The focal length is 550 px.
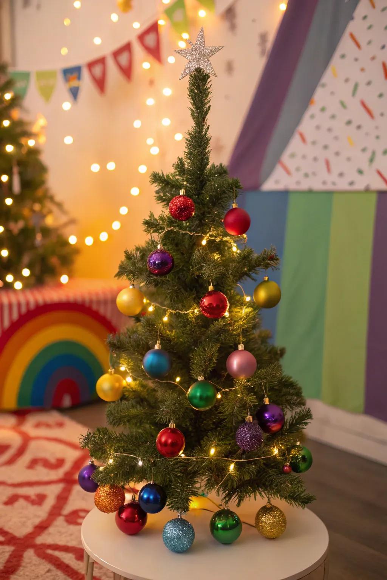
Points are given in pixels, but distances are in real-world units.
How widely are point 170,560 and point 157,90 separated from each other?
2704 mm

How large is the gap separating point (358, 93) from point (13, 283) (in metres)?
2.00

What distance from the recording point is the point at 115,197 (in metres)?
3.55

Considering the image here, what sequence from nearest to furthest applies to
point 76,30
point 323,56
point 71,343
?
point 323,56 < point 71,343 < point 76,30

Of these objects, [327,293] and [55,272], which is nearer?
[327,293]

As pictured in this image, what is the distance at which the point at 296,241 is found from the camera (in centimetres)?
257

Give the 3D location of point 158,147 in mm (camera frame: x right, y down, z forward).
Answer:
(-209, -845, 3266)

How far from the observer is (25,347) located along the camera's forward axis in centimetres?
275

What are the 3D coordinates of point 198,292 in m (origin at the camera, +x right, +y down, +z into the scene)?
(0.01, 0.01, 1.33)

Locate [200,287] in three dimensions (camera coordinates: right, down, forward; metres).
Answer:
(0.02, -0.01, 1.34)

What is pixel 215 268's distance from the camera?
1.20 m

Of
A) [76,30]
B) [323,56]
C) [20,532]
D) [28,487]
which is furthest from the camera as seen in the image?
[76,30]

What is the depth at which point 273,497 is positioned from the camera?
122cm

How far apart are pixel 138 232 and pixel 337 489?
1.95 meters

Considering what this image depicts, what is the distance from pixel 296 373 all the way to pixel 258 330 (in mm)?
968

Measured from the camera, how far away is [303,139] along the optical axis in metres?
2.50

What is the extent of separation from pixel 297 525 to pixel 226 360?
0.40m

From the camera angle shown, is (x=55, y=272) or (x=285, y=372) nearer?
(x=285, y=372)

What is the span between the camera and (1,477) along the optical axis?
2.08 metres

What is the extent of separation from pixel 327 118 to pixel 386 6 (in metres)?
0.47

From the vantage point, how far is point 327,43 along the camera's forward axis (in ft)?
7.70

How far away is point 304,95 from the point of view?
248 cm

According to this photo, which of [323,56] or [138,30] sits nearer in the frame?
[323,56]
